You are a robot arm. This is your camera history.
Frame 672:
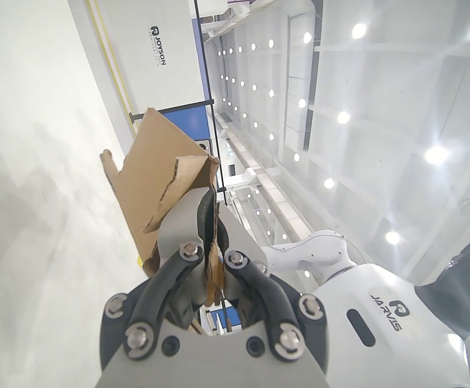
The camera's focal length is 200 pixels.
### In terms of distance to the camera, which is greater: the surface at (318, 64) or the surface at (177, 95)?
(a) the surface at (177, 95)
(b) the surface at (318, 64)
b

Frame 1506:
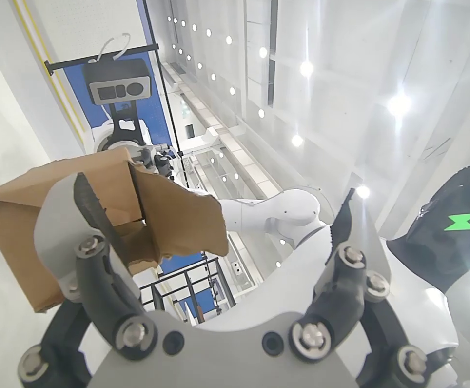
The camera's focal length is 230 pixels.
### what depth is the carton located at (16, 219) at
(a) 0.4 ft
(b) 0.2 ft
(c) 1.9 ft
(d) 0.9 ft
a

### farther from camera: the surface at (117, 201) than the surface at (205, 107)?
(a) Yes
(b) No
b

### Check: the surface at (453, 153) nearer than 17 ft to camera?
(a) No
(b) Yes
b

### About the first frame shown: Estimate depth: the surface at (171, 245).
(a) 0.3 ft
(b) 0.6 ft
a

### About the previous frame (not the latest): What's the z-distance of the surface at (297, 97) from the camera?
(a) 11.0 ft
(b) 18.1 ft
b

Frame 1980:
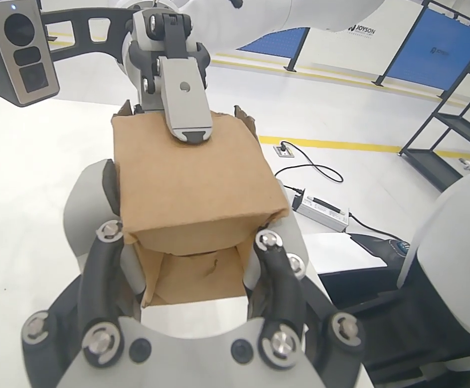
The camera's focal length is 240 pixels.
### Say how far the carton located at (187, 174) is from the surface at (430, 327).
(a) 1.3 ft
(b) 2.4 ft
b

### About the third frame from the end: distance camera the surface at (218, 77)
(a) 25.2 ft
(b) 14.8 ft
a

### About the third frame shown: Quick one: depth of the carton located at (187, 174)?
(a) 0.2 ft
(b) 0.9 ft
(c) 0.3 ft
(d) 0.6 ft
c

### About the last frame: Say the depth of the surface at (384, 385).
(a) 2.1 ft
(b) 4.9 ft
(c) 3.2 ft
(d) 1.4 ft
a

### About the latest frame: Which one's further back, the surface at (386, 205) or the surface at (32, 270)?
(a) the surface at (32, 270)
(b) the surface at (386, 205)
b

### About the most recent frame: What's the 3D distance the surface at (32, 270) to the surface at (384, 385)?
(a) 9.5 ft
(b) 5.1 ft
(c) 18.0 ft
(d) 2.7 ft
d

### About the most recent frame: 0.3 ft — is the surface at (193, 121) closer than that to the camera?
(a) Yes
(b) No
b

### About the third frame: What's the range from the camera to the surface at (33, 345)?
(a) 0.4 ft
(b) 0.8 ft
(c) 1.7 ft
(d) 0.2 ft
d

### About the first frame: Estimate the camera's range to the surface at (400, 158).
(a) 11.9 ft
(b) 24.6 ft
a

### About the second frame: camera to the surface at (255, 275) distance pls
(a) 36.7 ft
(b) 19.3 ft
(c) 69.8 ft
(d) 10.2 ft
b

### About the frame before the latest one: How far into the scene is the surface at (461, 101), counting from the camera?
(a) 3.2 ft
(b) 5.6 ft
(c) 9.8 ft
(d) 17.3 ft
c

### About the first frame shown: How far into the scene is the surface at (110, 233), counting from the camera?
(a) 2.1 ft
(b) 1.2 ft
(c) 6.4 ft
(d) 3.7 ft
b

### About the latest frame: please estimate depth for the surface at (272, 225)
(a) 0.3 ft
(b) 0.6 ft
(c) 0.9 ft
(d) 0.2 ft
a

